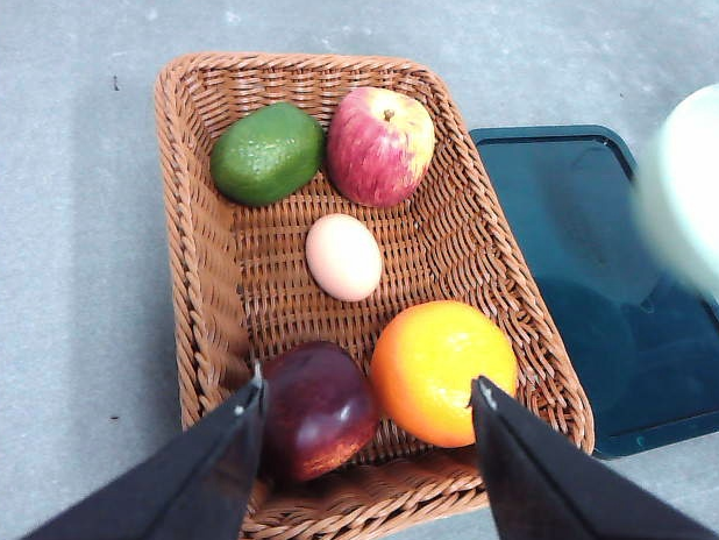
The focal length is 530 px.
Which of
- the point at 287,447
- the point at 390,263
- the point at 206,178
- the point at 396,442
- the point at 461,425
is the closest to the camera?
the point at 287,447

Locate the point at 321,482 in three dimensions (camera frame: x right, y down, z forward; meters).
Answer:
(-0.019, 0.109, 0.274)

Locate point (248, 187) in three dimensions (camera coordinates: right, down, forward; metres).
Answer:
(-0.068, -0.050, 0.324)

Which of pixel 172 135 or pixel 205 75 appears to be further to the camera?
pixel 205 75

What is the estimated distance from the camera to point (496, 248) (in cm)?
32.2

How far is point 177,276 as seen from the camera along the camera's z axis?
26.6 cm

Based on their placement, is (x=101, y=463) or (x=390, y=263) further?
(x=390, y=263)

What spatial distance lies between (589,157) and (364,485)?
13.98 inches

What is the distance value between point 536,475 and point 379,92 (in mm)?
299

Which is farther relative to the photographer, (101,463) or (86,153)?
(86,153)

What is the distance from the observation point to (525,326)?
30.1 centimetres

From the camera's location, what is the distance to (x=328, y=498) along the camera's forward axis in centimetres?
24.6

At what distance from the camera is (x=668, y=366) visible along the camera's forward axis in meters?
0.372

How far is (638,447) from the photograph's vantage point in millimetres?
334

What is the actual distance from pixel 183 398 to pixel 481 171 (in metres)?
0.228

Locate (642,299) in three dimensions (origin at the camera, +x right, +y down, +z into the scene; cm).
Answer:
(21.5, 2.3, 39.8)

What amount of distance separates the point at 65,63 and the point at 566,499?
0.456 m

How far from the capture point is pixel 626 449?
331 millimetres

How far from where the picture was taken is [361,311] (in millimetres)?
336

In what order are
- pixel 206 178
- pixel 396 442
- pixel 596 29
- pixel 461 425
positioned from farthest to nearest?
pixel 596 29 > pixel 206 178 > pixel 396 442 > pixel 461 425

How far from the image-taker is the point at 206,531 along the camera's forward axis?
90 millimetres

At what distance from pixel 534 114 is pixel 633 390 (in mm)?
263

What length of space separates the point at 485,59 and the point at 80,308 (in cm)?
41.7
